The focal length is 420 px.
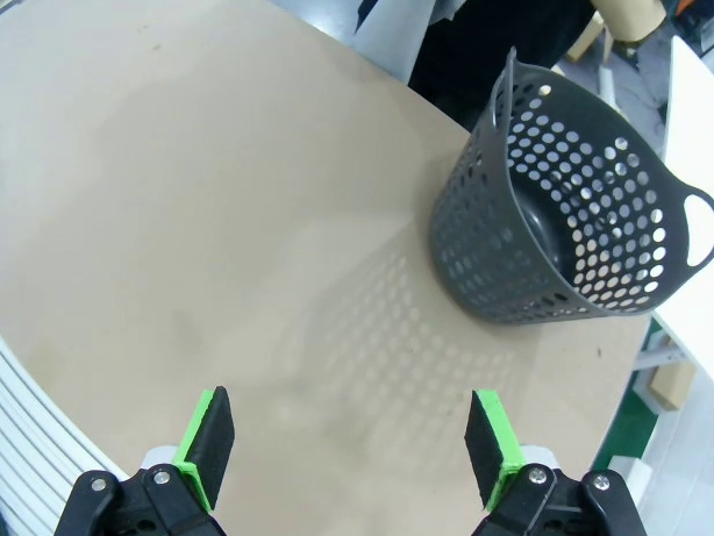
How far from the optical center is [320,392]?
0.411 metres

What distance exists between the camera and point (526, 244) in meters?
0.299

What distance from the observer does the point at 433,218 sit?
0.473 metres

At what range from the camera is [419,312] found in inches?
18.11

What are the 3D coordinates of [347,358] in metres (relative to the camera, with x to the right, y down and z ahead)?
(-0.010, 0.094, 0.427)

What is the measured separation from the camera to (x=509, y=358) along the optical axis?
18.50 inches

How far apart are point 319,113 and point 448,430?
1.345 feet

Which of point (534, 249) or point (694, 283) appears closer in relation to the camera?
point (534, 249)

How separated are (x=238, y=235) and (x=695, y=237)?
85.0 cm

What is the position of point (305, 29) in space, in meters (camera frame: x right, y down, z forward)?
(-0.075, -0.353, 0.550)

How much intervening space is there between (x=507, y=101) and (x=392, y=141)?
233 mm

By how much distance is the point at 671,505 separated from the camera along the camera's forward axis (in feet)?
3.352

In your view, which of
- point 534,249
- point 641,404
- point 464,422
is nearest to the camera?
point 534,249

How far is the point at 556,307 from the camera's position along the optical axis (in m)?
0.335

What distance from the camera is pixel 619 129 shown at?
35.8cm

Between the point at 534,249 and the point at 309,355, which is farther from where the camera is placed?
the point at 309,355

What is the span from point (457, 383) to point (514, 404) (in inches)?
3.21

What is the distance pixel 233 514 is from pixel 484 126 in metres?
0.429

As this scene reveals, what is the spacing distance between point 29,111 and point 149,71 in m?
0.184

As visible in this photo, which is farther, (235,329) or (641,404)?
(641,404)

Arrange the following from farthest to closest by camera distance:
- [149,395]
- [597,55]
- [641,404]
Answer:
[597,55]
[641,404]
[149,395]

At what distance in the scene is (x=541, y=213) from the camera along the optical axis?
507 millimetres

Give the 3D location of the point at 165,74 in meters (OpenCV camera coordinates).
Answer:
(-0.253, -0.258, 0.478)
